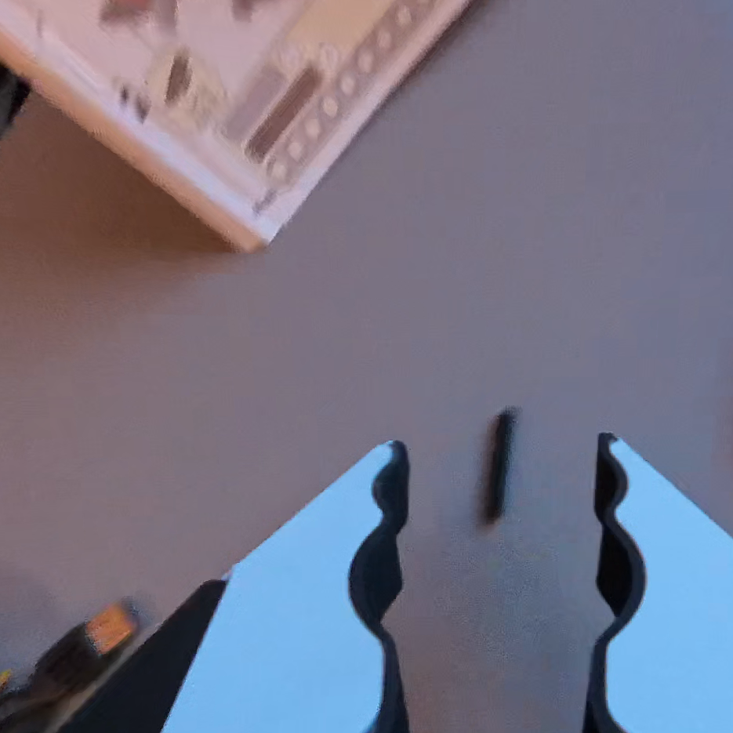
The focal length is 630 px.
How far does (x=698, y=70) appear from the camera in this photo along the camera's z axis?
0.598ft

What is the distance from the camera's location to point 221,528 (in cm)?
21.3

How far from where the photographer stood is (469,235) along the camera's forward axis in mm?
201

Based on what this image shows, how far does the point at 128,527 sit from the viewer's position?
0.228 metres

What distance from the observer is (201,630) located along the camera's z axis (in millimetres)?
86

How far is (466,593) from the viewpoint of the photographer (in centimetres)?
17.2

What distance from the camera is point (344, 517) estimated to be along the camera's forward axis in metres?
0.107

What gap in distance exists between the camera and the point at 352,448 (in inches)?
7.89
